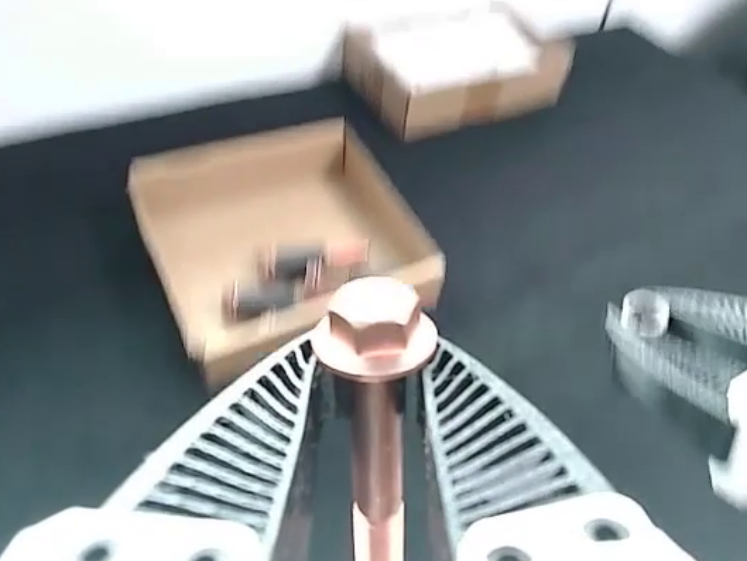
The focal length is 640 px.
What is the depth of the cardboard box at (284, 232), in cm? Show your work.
True span ≈ 17.6 cm
Edge pixels: (161, 279), (395, 190)
Span in pixels = √((395 - 161)² + (279 - 190)²) = 250 px
Depth = focal length · true span / span in pixels = 640 · 17.6 / 250 = 45.1 cm
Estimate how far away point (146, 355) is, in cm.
37.7
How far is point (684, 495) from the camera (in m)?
0.391
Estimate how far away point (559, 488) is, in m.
0.080
